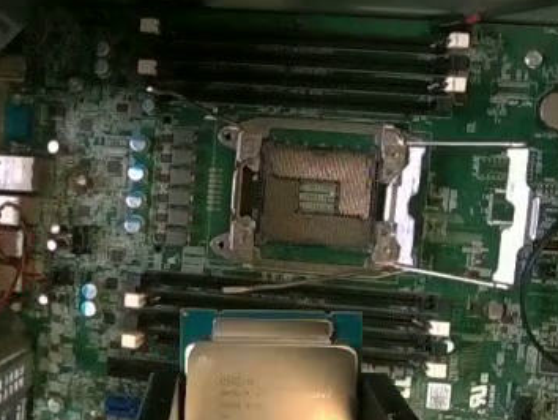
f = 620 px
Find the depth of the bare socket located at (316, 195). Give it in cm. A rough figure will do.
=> 31 cm
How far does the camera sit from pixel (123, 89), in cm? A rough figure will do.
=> 32 cm
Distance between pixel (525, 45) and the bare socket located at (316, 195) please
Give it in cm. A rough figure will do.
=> 13 cm
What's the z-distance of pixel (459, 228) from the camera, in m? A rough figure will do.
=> 0.32 m
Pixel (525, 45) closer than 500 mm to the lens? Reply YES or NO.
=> YES
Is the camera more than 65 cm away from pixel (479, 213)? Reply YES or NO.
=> NO
